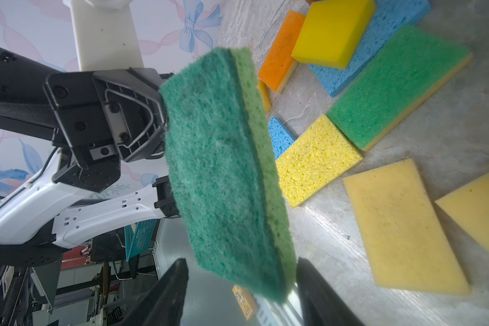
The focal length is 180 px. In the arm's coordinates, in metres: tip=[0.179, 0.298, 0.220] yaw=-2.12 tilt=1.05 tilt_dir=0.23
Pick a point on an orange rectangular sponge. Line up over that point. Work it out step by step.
Orange rectangular sponge: pixel (277, 51)
Going straight down, the gripper lands at: (251, 265)
Error right in the image ≈ -0.102 m (as if seen from straight overhead; perspective puts the point's pixel right of the landing spot)
Error up in the image ≈ 0.288 m
Image right, in the arm's axes = (cos(yaw), sin(yaw)) = (cos(-2.12), sin(-2.12)) = (-0.522, -0.853)
Image up, in the arm's axes = (-sin(yaw), cos(yaw)) = (0.853, -0.522)
Move = error right * image right + error up * image up = -0.102 * (-0.522, -0.853) + 0.288 * (0.853, -0.522) = (0.299, -0.063) m
New position = tip + move = (0.179, 0.298) + (0.299, -0.063) = (0.478, 0.235) m
Length of the move = sqrt(0.299^2 + (-0.063)^2) = 0.306 m
Lined up before the move (within 0.02 m)? 0.306 >= 0.02, so no
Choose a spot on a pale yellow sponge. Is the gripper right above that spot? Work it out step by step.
Pale yellow sponge: pixel (401, 227)
Going straight down, the gripper lands at: (251, 265)
Error right in the image ≈ 0.034 m
Error up in the image ≈ 0.008 m
Image right, in the arm's axes = (cos(yaw), sin(yaw)) = (cos(-2.12), sin(-2.12)) = (-0.522, -0.853)
Image up, in the arm's axes = (-sin(yaw), cos(yaw)) = (0.853, -0.522)
Move = error right * image right + error up * image up = 0.034 * (-0.522, -0.853) + 0.008 * (0.853, -0.522) = (-0.011, -0.033) m
New position = tip + move = (0.179, 0.298) + (-0.011, -0.033) = (0.168, 0.265) m
Length of the move = sqrt((-0.011)^2 + (-0.033)^2) = 0.035 m
Lined up (within 0.02 m)? 0.035 >= 0.02, so no
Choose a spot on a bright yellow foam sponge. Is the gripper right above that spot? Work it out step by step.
Bright yellow foam sponge: pixel (333, 31)
Going straight down, the gripper lands at: (251, 265)
Error right in the image ≈ 0.002 m
Error up in the image ≈ 0.236 m
Image right, in the arm's axes = (cos(yaw), sin(yaw)) = (cos(-2.12), sin(-2.12)) = (-0.522, -0.853)
Image up, in the arm's axes = (-sin(yaw), cos(yaw)) = (0.853, -0.522)
Move = error right * image right + error up * image up = 0.002 * (-0.522, -0.853) + 0.236 * (0.853, -0.522) = (0.200, -0.125) m
New position = tip + move = (0.179, 0.298) + (0.200, -0.125) = (0.379, 0.173) m
Length of the move = sqrt(0.200^2 + (-0.125)^2) = 0.236 m
Lined up (within 0.02 m)? 0.236 >= 0.02, so no
